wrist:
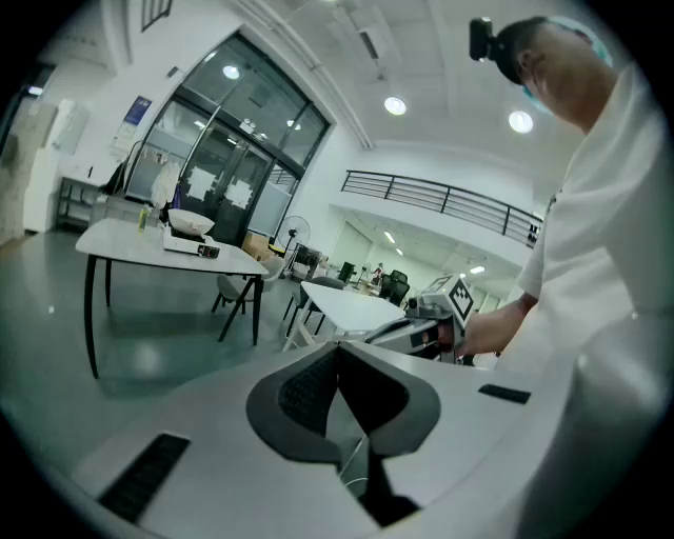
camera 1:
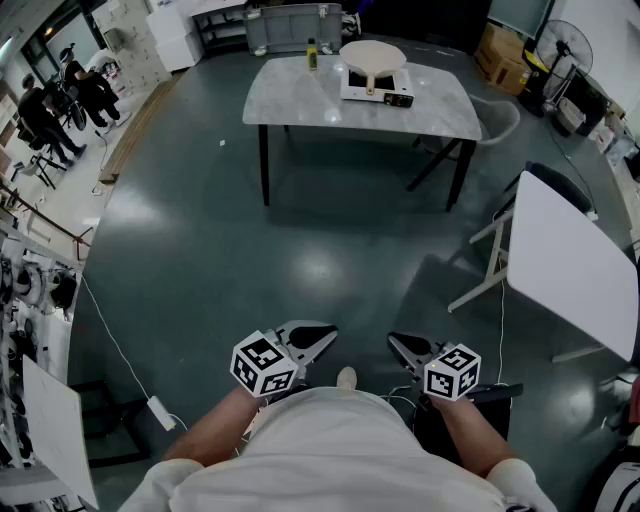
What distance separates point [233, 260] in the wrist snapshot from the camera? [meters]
1.02 m

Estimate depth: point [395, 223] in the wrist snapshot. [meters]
3.95 m

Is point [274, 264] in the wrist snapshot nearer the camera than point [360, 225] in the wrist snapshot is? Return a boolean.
true

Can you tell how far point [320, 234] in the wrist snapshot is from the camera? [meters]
4.92 m

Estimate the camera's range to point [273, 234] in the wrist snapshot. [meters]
4.05 m

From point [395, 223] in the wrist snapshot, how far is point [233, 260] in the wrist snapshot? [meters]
3.86 m

